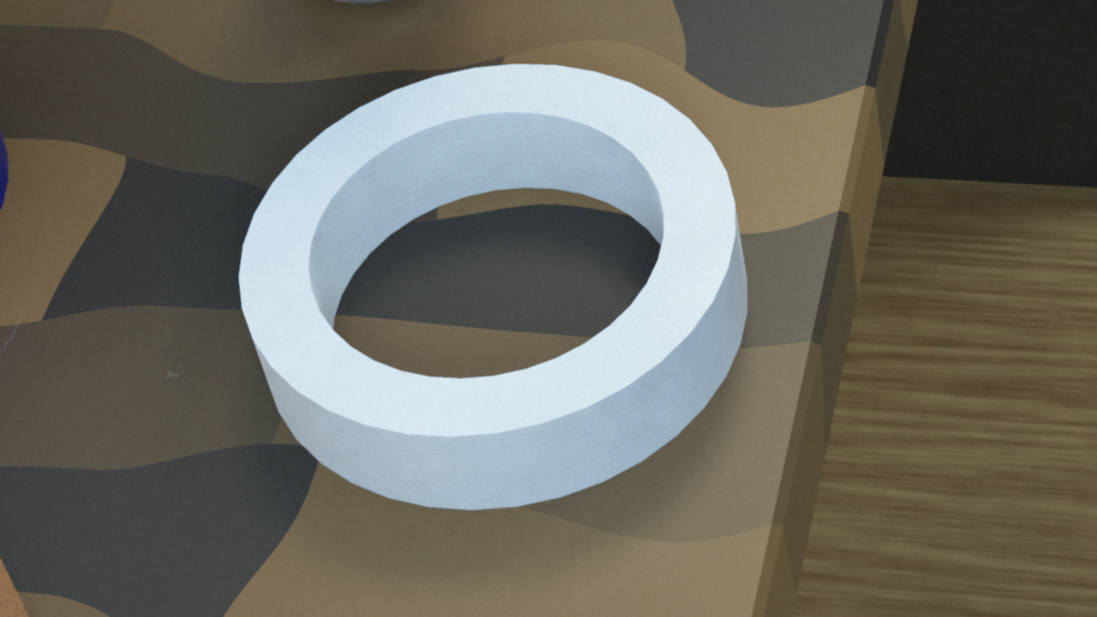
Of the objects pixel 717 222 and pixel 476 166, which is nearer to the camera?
pixel 717 222

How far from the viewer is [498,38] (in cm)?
70.4

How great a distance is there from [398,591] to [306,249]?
0.263 feet

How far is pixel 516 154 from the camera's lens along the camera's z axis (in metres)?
0.662

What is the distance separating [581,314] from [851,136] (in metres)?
0.076

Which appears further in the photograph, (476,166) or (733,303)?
(476,166)

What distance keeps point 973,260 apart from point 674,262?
0.939 m

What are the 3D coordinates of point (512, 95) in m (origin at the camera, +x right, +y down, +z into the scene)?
(-0.008, -0.047, 0.655)

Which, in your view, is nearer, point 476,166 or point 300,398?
point 300,398

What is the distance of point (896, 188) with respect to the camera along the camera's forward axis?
5.168 feet

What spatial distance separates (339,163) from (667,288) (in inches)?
3.33

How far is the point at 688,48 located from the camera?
2.269ft

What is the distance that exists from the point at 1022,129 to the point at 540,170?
90.5 centimetres

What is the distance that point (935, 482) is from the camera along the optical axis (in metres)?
1.443

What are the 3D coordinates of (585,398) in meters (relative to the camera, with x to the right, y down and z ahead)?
(0.007, 0.018, 0.594)

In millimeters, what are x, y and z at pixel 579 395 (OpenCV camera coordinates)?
(6, 17, 595)

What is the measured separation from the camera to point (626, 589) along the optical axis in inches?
23.28

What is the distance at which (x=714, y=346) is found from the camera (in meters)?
0.614

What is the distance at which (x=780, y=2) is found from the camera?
69.7 centimetres

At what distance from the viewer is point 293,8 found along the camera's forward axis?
2.371 ft

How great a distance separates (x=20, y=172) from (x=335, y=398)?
134 mm
